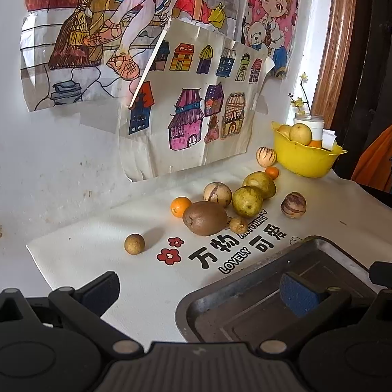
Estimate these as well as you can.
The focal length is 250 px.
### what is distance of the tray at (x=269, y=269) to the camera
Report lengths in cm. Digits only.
31.4

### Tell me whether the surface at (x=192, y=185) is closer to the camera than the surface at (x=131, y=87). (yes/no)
No.

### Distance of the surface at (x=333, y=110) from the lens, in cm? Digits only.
64.3

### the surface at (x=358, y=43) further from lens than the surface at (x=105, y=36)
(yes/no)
Yes.

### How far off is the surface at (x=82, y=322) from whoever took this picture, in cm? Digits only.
6.5

